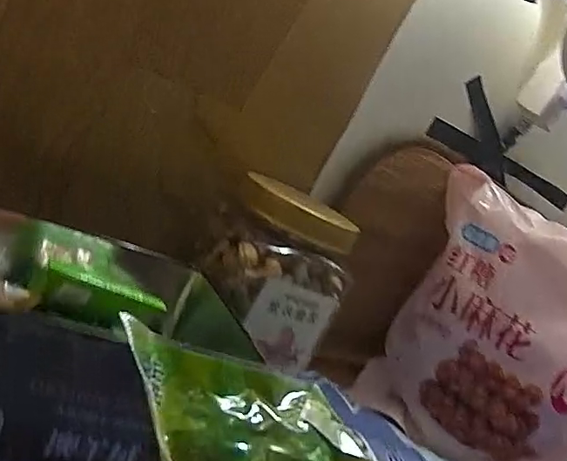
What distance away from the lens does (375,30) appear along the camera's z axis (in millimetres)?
470

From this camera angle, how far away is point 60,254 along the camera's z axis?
1.228ft

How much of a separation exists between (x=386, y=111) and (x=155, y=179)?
0.19 m

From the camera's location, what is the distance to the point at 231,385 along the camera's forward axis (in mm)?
168

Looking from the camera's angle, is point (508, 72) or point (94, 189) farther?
point (508, 72)

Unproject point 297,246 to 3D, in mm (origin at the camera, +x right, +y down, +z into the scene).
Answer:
(9, 10, 424)

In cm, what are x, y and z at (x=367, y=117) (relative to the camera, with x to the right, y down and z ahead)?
(6.7, -9.0, 50.8)

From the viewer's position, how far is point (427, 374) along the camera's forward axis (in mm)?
538

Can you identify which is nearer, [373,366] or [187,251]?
[187,251]

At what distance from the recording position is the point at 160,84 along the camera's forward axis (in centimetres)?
42.0

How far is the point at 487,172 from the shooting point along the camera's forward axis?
0.58 meters

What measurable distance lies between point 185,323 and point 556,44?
415 millimetres

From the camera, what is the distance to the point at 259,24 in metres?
0.43

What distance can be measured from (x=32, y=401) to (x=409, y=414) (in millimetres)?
368

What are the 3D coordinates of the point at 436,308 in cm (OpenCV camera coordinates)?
(13.0, 6.2, 53.5)

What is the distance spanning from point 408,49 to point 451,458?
13.33 inches

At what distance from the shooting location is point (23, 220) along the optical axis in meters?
0.36

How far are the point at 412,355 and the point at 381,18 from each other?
0.28m

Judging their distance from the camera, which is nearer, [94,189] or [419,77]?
[94,189]

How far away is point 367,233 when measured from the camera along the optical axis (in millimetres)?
536

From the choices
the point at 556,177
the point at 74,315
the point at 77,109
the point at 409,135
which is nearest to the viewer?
the point at 74,315

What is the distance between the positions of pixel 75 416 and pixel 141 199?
0.20 meters

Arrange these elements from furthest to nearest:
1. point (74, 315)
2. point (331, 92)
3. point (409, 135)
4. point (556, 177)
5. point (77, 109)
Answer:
1. point (556, 177)
2. point (409, 135)
3. point (331, 92)
4. point (77, 109)
5. point (74, 315)
